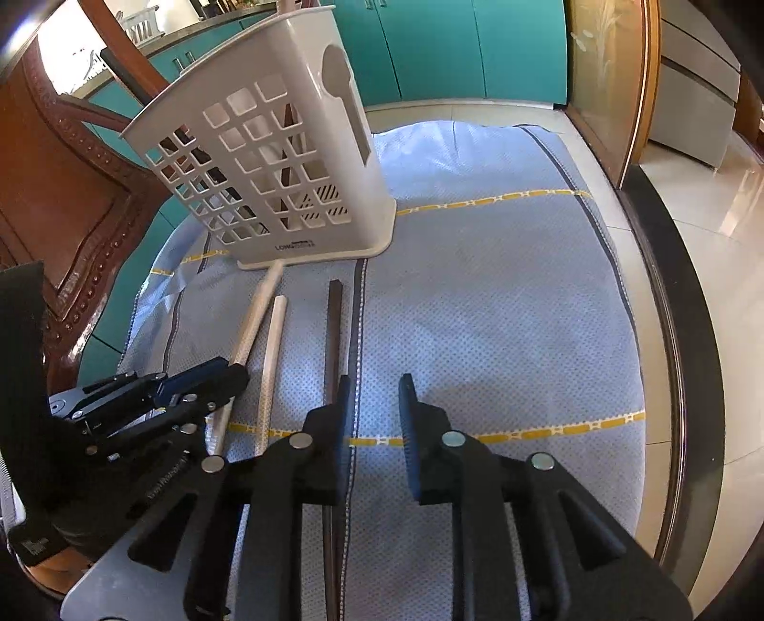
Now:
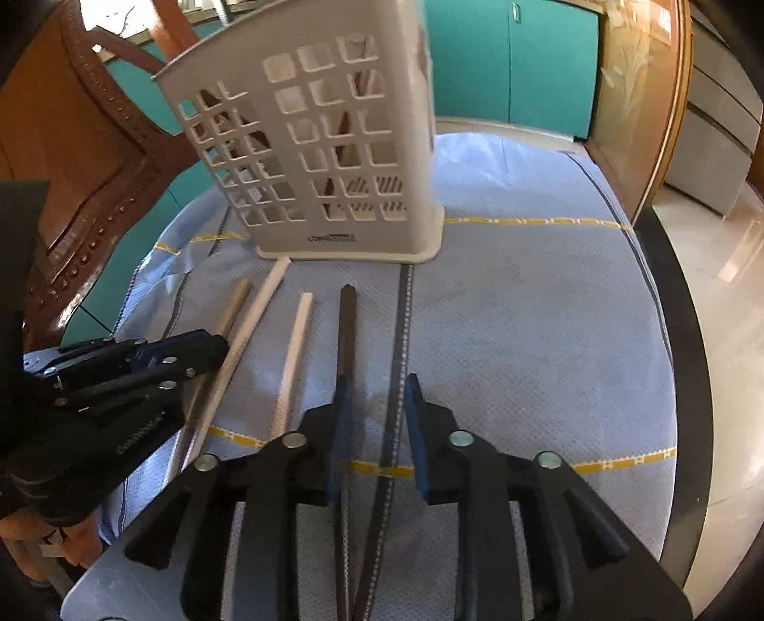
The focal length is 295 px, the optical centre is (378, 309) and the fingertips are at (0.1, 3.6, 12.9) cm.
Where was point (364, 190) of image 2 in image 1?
[309, 202]
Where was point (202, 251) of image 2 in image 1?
[191, 270]
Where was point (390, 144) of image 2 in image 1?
[320, 161]
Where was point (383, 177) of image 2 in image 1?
[323, 188]
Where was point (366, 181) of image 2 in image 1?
[308, 194]
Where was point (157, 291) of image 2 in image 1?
[158, 310]
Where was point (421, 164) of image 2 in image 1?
[352, 171]
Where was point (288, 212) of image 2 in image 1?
[254, 228]
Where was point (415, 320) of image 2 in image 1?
[368, 309]
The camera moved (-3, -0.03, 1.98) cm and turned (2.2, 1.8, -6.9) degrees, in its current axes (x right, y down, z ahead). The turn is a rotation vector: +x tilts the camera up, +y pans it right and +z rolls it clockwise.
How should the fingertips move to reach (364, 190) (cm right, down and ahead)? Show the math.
Match in image 1: (309, 202)
Lens distortion: too large to triangulate
Depth ≈ 14.0 cm
Right of the camera ≈ -0.7 cm
Down from the camera ≈ -6.0 cm
Offset = (right, down, depth) - fingertips = (-0.7, -6.0, 14.0) - (0.1, 3.6, 12.9) = (-0.8, -9.6, 1.1) cm
If I closed now, would that point be between the fingertips? no
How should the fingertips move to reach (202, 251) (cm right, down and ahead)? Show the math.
Match in image 1: (191, 270)
Lens distortion: too large to triangulate
Depth ≈ 21.3 cm
Right of the camera ≈ -14.9 cm
Down from the camera ≈ -4.9 cm
Offset = (right, down, depth) - fingertips = (-14.9, -4.9, 21.3) - (0.1, 3.6, 12.9) = (-15.0, -8.5, 8.4) cm
If I closed now, would that point be between the fingertips? no
